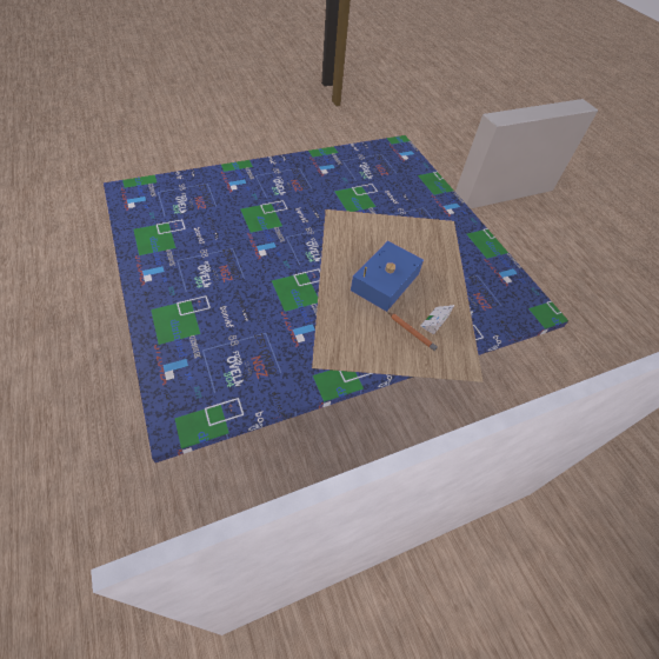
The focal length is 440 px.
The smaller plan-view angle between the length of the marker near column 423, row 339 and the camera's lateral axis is 45°.
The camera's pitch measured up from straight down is 37°.
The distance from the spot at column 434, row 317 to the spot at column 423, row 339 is 73mm.
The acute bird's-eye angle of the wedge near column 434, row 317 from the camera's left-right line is 52°.
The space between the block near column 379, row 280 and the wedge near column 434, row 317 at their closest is 86mm.
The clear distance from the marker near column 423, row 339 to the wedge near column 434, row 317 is 24mm.
